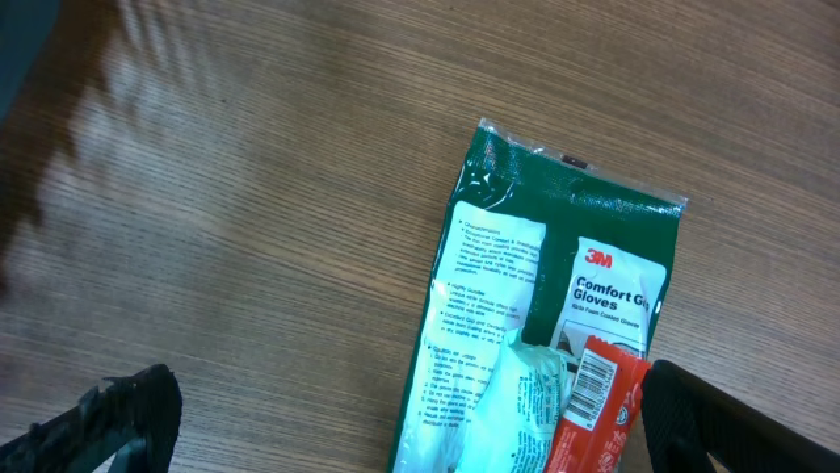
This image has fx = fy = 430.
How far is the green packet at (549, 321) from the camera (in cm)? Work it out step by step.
Actual span ≈ 12.8 cm
Edge pixels: (428, 292), (649, 345)
Span in the image = √((649 - 428)² + (345 - 292)²) = 227 px
Distance from the camera = focal length · actual span / span in the image = 430 · 12.8 / 227 = 24.2 cm
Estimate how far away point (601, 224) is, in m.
0.239
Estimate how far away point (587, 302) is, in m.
0.231
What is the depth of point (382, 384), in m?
0.224
